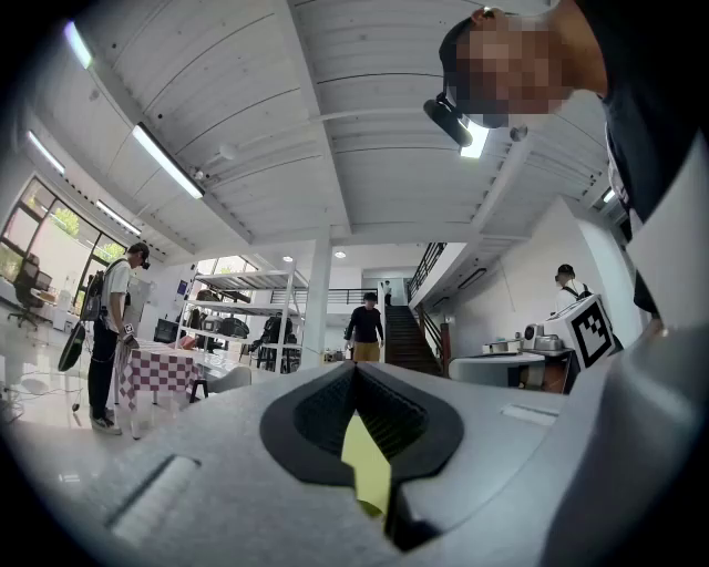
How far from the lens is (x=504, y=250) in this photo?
3.214m

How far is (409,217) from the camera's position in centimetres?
268.9

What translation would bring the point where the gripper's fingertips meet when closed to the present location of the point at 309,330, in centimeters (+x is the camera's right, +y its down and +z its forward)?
(-61.5, 60.1, 206.2)

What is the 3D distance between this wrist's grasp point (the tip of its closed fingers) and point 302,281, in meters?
2.470

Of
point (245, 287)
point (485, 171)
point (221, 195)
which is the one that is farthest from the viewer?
point (245, 287)

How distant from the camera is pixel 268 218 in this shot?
2756mm

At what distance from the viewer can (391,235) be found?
2.771 metres

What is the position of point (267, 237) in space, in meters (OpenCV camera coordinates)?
(-1.776, -0.919, 3.133)

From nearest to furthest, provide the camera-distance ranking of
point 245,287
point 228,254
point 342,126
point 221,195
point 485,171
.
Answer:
point 342,126 → point 485,171 → point 221,195 → point 245,287 → point 228,254

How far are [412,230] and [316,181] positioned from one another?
176.0 cm

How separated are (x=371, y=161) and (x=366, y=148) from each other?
0.586ft

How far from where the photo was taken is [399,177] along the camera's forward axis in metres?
1.980

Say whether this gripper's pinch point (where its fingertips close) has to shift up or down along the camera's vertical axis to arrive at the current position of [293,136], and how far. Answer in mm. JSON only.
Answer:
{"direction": "up", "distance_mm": 1696}

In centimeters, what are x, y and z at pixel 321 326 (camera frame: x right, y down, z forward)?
(-45.5, 61.2, 226.4)

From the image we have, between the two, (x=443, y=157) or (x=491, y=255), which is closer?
(x=443, y=157)

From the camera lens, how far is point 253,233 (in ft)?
10.228

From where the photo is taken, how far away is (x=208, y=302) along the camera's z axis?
6.850 feet

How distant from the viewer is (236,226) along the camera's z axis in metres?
2.730

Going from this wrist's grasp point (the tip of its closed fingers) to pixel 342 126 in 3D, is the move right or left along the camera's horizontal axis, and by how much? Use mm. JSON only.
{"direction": "left", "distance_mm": 131}

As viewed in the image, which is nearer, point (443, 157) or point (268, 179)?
point (443, 157)

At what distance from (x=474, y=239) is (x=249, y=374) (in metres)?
3.789

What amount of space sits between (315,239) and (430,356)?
4.711m

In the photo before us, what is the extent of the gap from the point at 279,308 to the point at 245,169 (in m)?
1.942

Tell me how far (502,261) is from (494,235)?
1.447 meters

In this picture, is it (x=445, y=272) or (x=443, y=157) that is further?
(x=445, y=272)

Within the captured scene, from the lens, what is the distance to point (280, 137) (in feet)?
4.765

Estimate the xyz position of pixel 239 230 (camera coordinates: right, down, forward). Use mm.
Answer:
(-2247, -1013, 2829)
